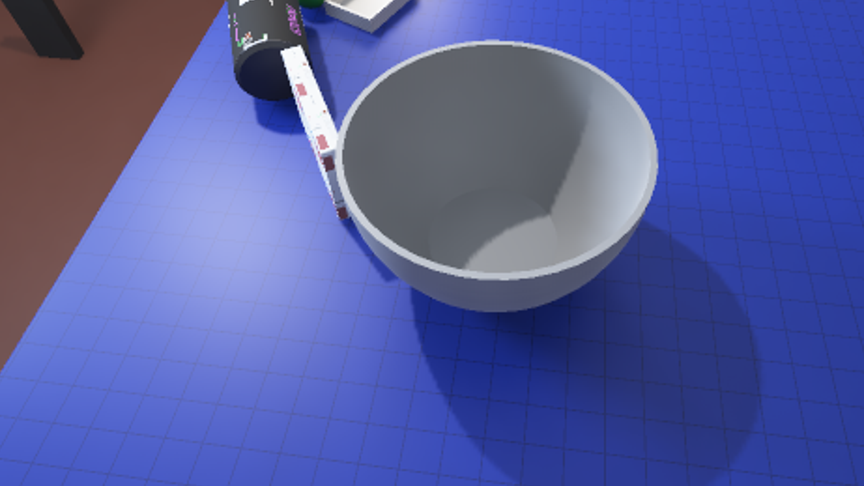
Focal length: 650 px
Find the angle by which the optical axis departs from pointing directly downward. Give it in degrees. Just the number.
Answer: 34
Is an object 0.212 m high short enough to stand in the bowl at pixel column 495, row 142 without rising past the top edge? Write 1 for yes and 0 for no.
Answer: 0
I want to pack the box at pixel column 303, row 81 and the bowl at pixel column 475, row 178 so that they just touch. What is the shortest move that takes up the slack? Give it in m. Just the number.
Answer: 0.010
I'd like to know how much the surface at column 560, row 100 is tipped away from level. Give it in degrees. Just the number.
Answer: 75
